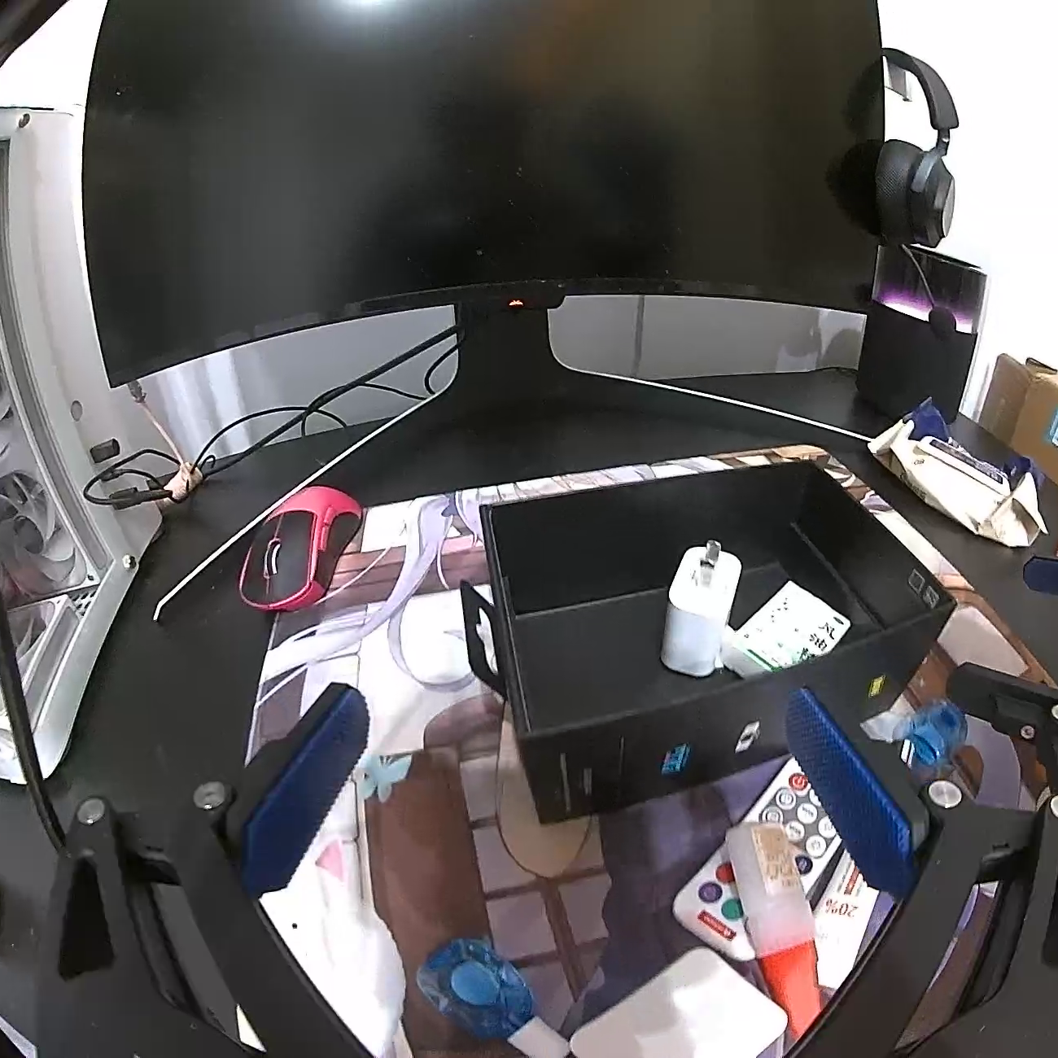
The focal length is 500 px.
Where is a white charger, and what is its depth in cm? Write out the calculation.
Location: (699, 611)
Edges: (668, 603), (730, 612)
Apparent size = √((730 − 668)² + (612 − 603)²) = 63 px
Real size ≈ 2.6 cm
Depth = focal length × real size / apparent size = 500 × 2.6 / 63 = 20.6 cm
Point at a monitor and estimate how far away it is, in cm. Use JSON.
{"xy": [483, 163], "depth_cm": 22.9}
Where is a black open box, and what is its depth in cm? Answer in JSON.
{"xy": [890, 652], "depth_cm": 15.7}
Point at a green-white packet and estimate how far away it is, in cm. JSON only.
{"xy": [789, 631], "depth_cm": 21.6}
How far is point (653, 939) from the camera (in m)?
0.132
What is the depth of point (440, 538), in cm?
31.5
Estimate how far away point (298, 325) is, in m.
0.256
